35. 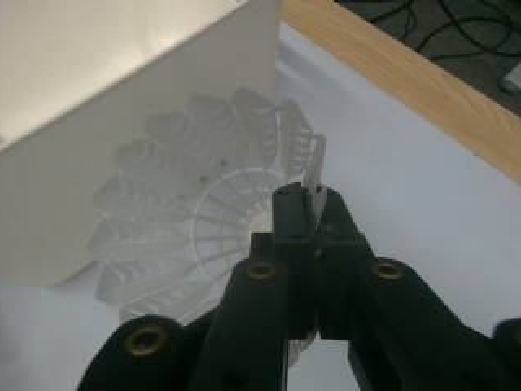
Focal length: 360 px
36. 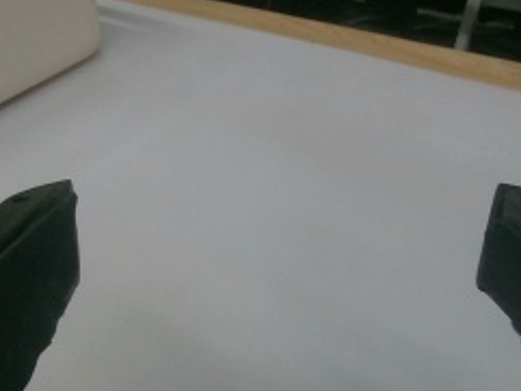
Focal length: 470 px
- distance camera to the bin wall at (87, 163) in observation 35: 18.1 centimeters.
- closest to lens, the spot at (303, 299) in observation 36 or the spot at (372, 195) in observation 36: The spot at (303, 299) in observation 36.
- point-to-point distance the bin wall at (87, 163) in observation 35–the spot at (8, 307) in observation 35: 15.1 centimeters.
